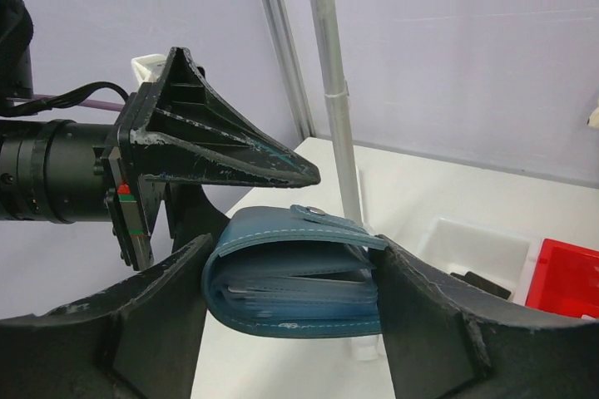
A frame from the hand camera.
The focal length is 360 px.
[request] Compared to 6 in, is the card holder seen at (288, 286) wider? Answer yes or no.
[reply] no
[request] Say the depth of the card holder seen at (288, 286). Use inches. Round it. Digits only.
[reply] 5
